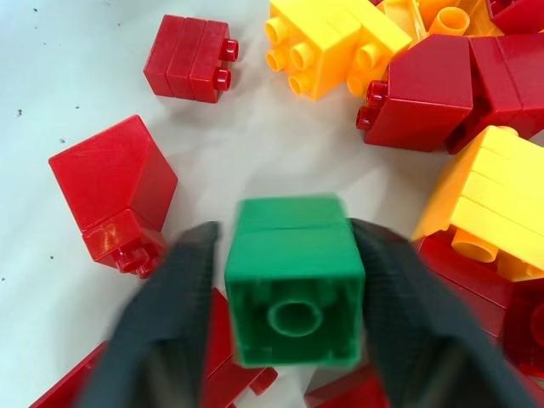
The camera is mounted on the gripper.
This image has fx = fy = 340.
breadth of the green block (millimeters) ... 30
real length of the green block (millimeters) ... 47
